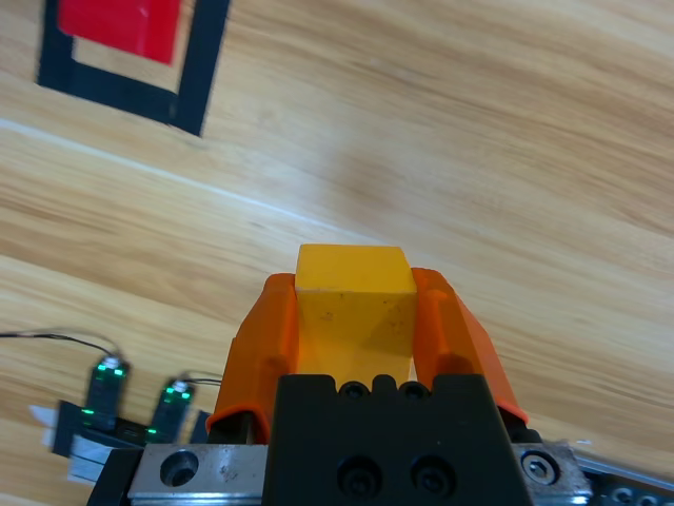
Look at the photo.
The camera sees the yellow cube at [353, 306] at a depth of 132 millimetres.
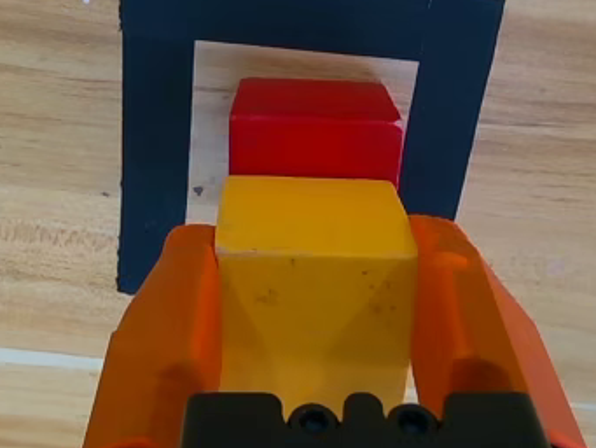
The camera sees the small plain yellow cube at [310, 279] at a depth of 131 millimetres.
